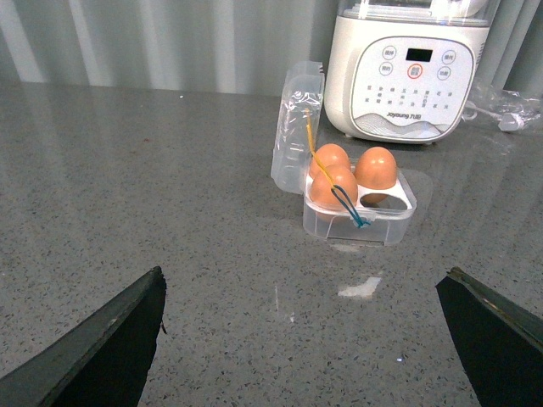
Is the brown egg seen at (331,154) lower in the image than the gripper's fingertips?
no
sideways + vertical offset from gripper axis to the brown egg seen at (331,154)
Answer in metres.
right 0.050 m / down 0.050 m
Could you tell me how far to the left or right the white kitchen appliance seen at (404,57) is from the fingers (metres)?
right 0.162 m
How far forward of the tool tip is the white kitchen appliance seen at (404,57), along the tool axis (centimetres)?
roughly 39.2 cm
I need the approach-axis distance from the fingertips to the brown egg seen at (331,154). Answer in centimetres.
roughly 23.4 cm
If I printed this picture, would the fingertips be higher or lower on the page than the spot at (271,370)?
higher
